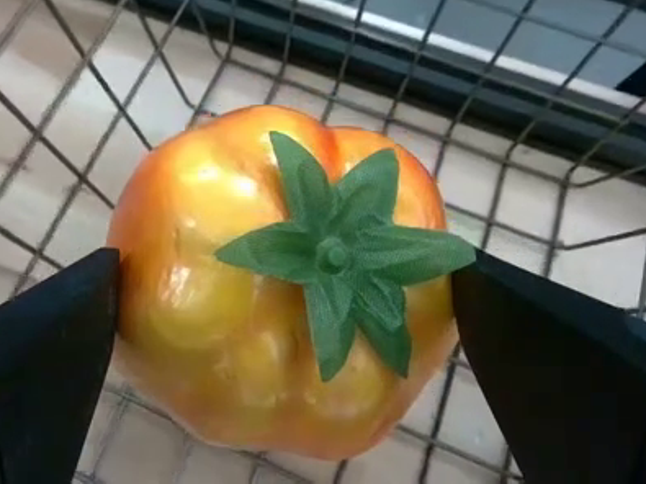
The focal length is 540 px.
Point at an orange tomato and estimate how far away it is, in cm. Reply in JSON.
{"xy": [219, 354], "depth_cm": 9.7}
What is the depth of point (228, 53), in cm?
24.3
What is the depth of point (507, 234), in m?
0.21
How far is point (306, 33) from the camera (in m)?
0.23
